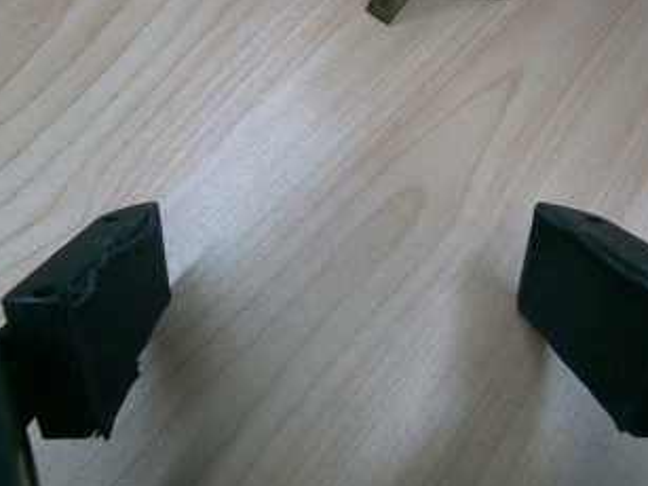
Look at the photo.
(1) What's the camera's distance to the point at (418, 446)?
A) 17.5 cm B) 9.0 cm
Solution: B) 9.0 cm
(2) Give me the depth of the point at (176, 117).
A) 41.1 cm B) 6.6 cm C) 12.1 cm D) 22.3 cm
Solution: C) 12.1 cm
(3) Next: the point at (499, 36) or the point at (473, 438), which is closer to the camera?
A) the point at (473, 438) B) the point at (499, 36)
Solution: A) the point at (473, 438)
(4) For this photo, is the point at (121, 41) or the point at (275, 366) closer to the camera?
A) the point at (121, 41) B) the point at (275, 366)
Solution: B) the point at (275, 366)
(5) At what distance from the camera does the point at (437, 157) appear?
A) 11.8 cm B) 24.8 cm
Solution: A) 11.8 cm
